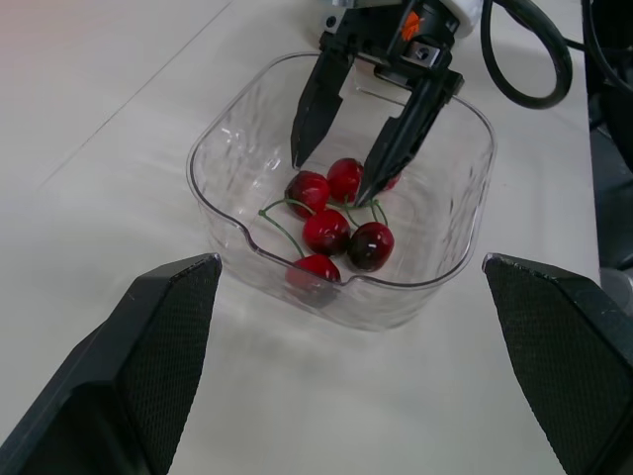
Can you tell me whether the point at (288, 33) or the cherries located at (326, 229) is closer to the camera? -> The cherries located at (326, 229)
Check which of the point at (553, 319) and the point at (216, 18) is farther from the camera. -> The point at (216, 18)
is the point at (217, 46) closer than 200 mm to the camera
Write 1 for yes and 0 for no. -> 0
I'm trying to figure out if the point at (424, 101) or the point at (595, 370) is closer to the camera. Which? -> The point at (595, 370)
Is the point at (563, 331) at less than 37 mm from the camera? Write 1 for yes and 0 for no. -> 0
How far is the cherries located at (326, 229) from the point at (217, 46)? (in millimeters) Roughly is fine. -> About 249 mm
